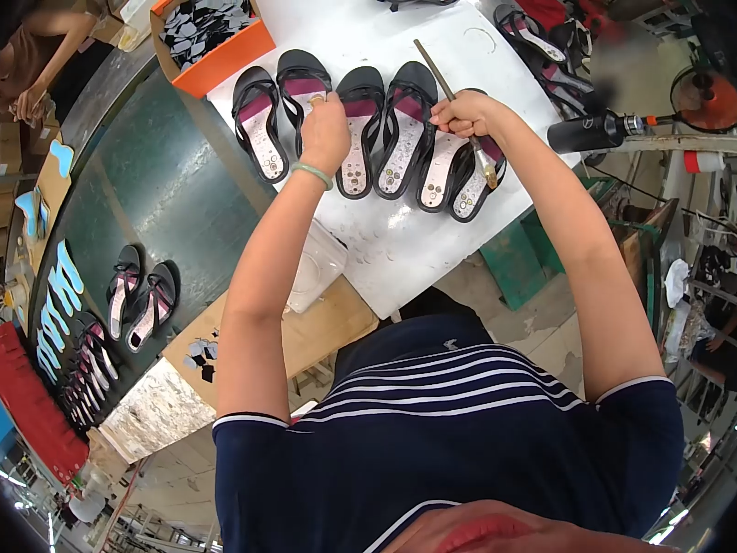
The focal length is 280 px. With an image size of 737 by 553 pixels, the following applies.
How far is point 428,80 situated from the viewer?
40.2 cm

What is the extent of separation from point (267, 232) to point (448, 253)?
1.170 feet

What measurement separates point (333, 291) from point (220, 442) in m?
0.37

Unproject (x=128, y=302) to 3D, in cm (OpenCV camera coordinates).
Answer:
(-60.0, 7.6, 51.7)

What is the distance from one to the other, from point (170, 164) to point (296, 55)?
1.202 feet

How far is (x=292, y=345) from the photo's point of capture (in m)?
0.57

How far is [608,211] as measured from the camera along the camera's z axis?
0.76m

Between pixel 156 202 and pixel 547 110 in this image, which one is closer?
pixel 547 110

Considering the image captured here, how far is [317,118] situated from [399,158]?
153mm

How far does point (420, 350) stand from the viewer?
405mm

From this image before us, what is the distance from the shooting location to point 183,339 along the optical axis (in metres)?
0.56

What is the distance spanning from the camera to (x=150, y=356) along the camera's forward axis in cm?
58.7

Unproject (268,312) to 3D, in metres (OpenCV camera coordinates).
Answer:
(-0.113, 0.041, 0.303)

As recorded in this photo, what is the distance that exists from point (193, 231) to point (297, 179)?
0.37m

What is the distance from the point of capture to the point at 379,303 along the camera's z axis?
54.9 cm

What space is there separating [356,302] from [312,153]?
0.31 meters

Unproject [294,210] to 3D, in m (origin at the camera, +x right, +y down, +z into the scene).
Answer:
(-0.084, -0.074, 0.306)

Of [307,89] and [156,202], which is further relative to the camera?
[156,202]

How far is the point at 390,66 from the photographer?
42.2 centimetres

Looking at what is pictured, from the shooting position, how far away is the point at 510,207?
0.51 m
